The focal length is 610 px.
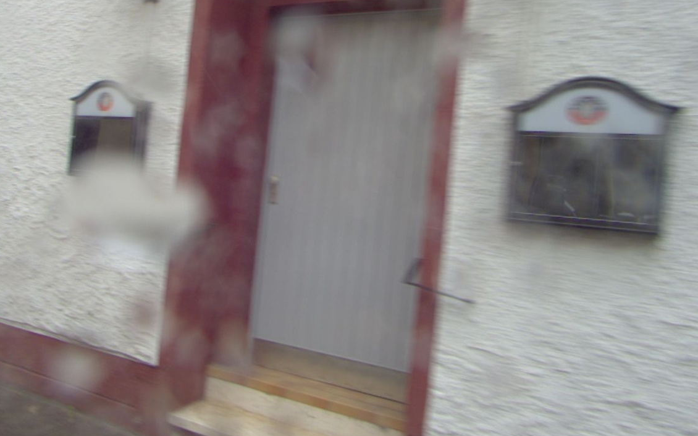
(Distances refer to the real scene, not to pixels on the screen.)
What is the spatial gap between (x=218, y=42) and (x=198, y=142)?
1.73ft

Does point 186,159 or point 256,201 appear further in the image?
point 256,201

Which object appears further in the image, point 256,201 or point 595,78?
point 256,201

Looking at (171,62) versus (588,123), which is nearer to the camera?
(588,123)

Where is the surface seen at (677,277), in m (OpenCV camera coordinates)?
(1.14, 0.20, 2.36)

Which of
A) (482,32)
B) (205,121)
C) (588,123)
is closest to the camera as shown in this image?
(588,123)

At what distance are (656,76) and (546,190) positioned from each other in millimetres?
537

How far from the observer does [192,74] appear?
122 inches

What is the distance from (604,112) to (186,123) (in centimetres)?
194

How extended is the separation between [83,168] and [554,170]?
2.48 metres

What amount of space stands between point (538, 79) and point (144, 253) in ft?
6.83

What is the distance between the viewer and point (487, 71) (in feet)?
8.56

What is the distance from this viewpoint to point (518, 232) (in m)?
2.54

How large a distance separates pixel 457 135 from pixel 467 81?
22 centimetres

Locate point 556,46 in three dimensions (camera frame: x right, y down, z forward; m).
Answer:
(0.79, -0.65, 2.51)

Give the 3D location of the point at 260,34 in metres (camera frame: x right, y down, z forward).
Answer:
(-0.51, -1.01, 3.40)

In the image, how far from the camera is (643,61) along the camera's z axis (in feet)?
7.88

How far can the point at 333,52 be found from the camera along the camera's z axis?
11.3 ft

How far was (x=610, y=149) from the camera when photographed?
7.94ft

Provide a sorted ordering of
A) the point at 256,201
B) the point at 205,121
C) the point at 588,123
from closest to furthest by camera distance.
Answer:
the point at 588,123 → the point at 205,121 → the point at 256,201

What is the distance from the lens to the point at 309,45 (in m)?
3.52

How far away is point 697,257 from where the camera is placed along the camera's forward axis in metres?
2.34

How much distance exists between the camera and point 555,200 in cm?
250
